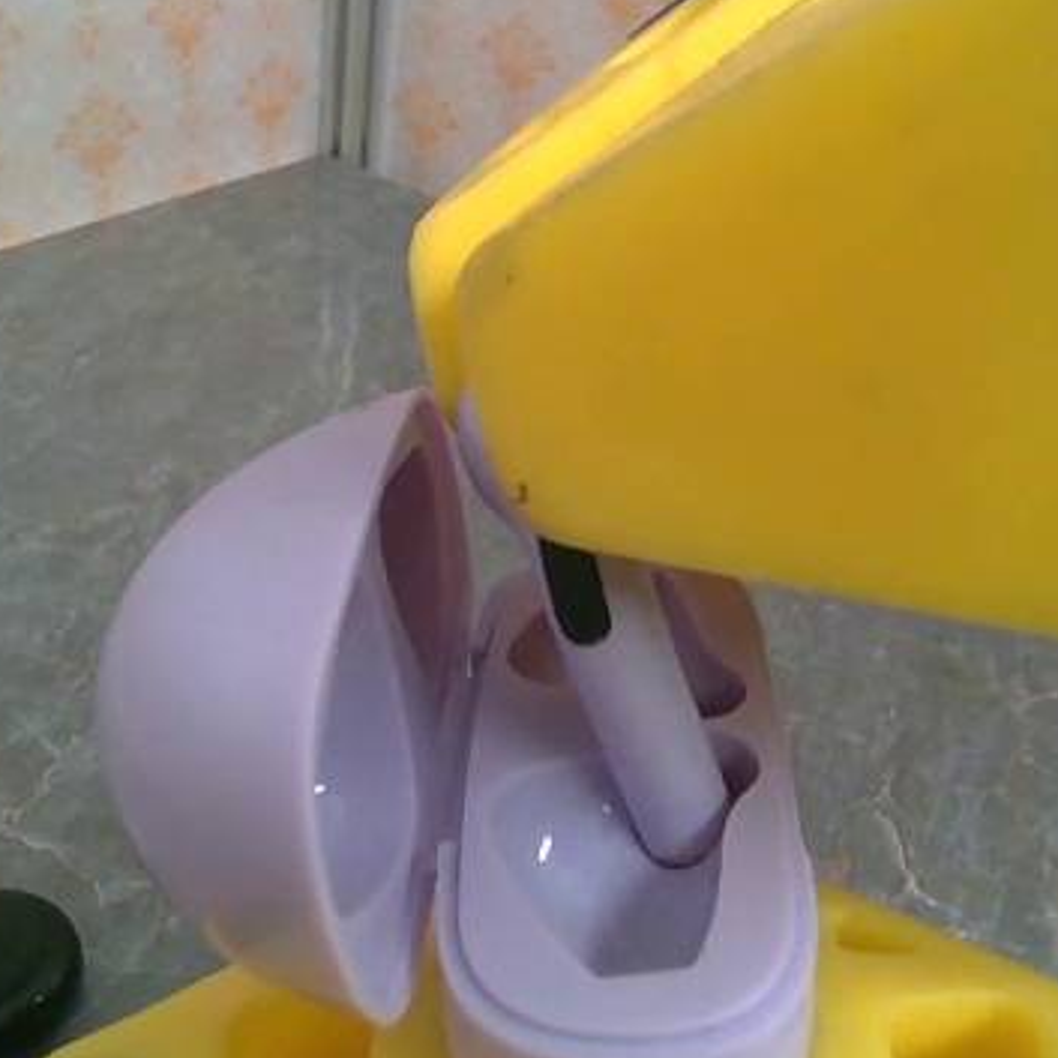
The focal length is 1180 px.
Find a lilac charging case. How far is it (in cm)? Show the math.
Position in the image: (349, 762)
Edge pixels: (192, 511), (801, 1057)
Span in pixels = sqrt((801 - 192)^2 + (1057 - 511)^2) = 818 px
Physical span ≈ 4.2 cm
Distance = focal length * physical span / span in pixels = 1180 * 4.2 / 818 = 6.1 cm
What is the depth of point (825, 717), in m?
0.457
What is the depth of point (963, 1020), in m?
0.069
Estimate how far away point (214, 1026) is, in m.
0.067
